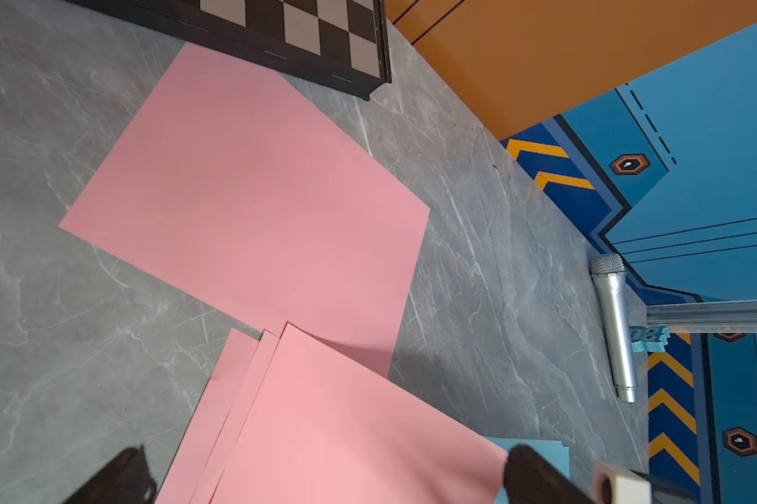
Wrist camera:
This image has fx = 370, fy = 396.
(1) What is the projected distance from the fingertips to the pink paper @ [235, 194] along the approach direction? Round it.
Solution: About 9 inches.
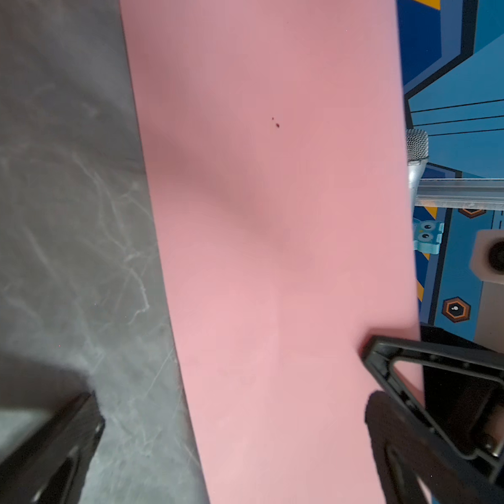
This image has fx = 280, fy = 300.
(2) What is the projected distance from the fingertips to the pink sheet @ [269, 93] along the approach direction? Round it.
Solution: About 3 inches.
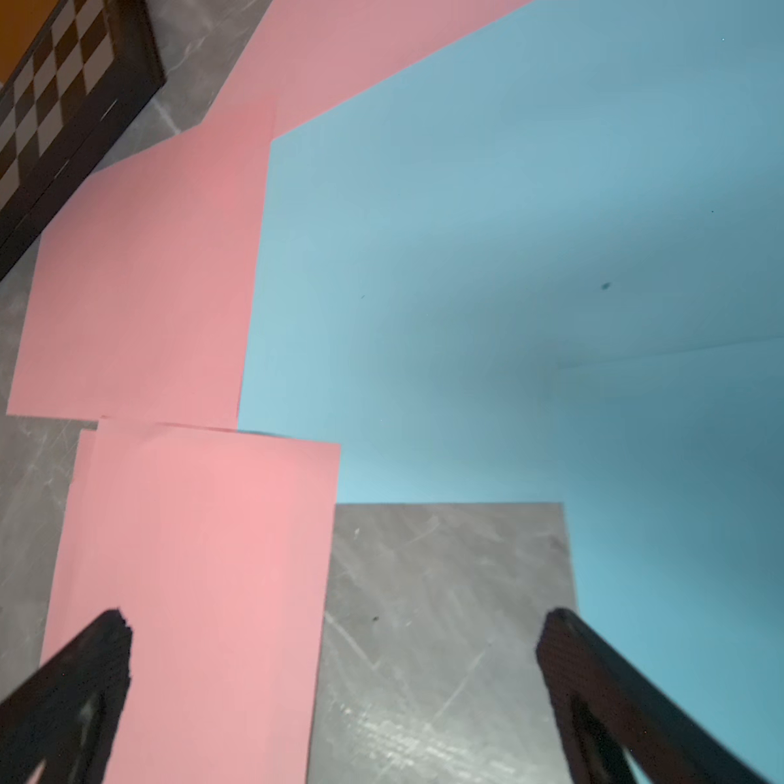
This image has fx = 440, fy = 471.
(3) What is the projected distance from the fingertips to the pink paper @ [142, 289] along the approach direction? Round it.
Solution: About 10 inches.
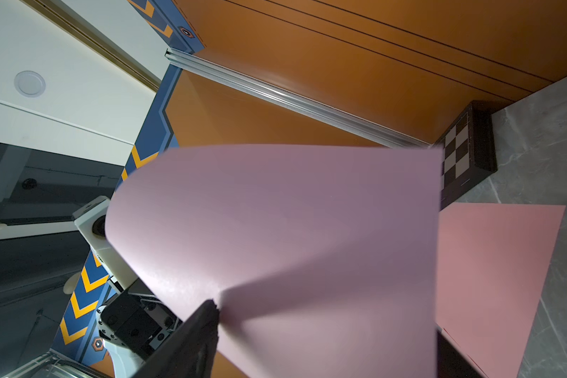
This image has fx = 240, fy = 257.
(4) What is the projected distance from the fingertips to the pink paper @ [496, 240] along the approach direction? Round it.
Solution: About 8 inches.
